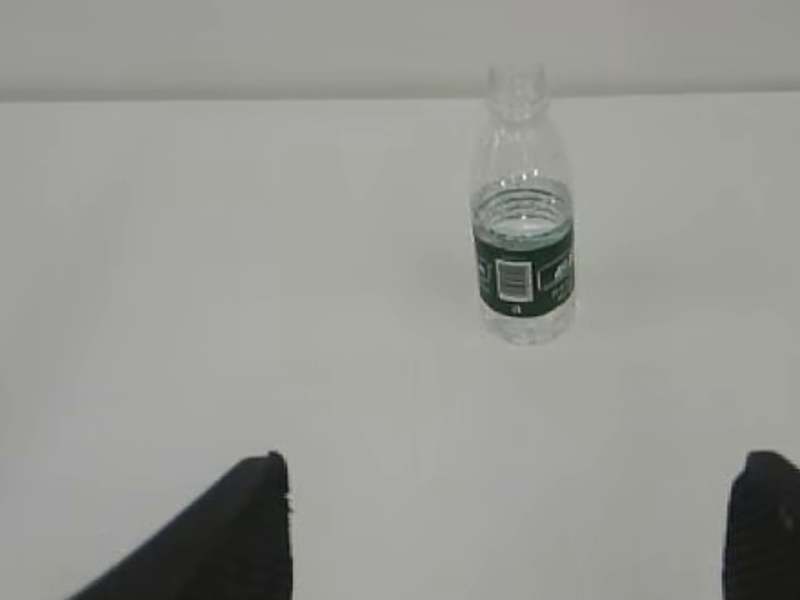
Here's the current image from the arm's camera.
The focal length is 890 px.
Q1. Sorting detections by x descending, would the dark green label at (524, 282) come after or before an object sitting exactly at the image centre?
A1. before

Q2. Turning the photo upside down by flipping it top to bottom, on which side would the dark green label at (524, 282) appear, right or left?
A2. right

